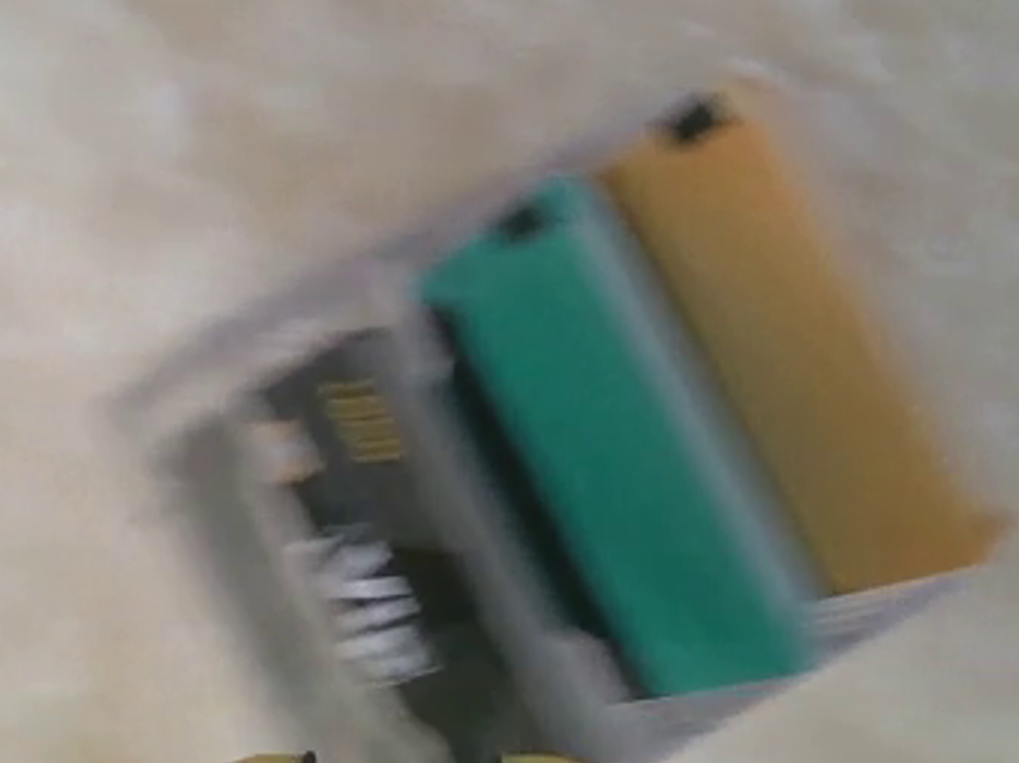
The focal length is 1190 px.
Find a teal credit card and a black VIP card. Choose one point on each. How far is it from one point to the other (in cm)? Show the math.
Teal credit card: pixel (677, 542), depth ≈ 20.5 cm
Black VIP card: pixel (389, 572), depth ≈ 21.2 cm
Offset across the image ≈ 5.0 cm
Depth offset = 21.2 - 20.5 = 0.7 cm
Straight-line distance = sqrt(offset across the image^2 + depth offset^2) = sqrt(5.0^2 + 0.7^2) = 5.0 cm
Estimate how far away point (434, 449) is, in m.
0.206
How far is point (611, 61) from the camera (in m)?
0.289
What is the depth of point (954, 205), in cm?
30.6
